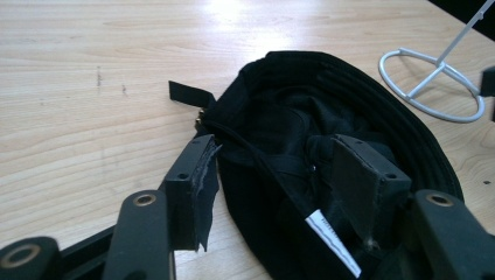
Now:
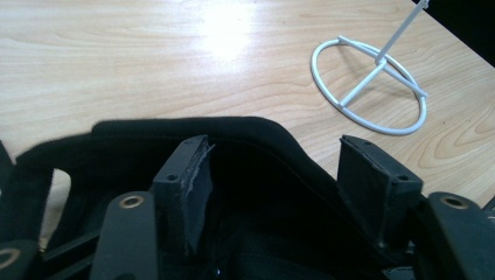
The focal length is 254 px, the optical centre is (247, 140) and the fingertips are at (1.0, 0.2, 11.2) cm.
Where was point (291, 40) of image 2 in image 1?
[360, 51]
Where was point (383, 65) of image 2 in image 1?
[443, 67]
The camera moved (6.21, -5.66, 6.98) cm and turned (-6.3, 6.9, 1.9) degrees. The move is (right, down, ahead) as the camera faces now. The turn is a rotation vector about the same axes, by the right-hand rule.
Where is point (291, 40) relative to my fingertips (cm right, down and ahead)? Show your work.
In image 1: (360, 51)
Lens distortion: small
Corrected for the turn = (360, 51) rotated by (6.3, -6.9, -1.9) degrees = (326, 20)
Parallax in x = 326 - 291 = 35 px
Pixels from centre = 326 - 247 = 79 px
Depth = (focal length × move right - pixels from centre × move ahead) / parallax = (254 × 6.21 - 79 × 6.98) / 35 = (1577.34 - 551.42) / 35 = 1025.92 / 35 = 29.3 cm
Right of the camera = (x - centre x) × depth / focal length = (291 - 247) × 29.3 / 254 = 5.1 cm
Down from the camera = (y - centre y) × depth / focal length = (40 - 140) × 29.3 / 254 = -11.5 cm
Offset = (right, down, depth) - fingertips = (5.1, -11.5, 29.3) - (1.0, 0.2, 11.2) = (4.1, -11.7, 18.1) cm
Between the fingers? no
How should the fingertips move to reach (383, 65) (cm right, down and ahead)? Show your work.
In image 1: (443, 67)
Lens distortion: small
Corrected for the turn = (443, 67) rotated by (6.3, -6.9, -1.9) degrees = (402, 37)
Parallax in y = 37 - 65 = -28 px
Pixels from centre = 37 - 140 = -103 px
Depth = (focal length × move down - pixels from centre × move ahead) / parallax = (254 × (-5.66) - (-103) × 6.98) / (-28) = (-1437.64 - (-718.94)) / (-28) = -718.7 / (-28) = 25.7 cm
Right of the camera = (x - centre x) × depth / focal length = (383 - 247) × 25.7 / 254 = 13.8 cm
Down from the camera = (y - centre y) × depth / focal length = (65 - 140) × 25.7 / 254 = -7.6 cm
Offset = (right, down, depth) - fingertips = (13.8, -7.6, 25.7) - (1.0, 0.2, 11.2) = (12.8, -7.8, 14.5) cm
Between the fingers? no
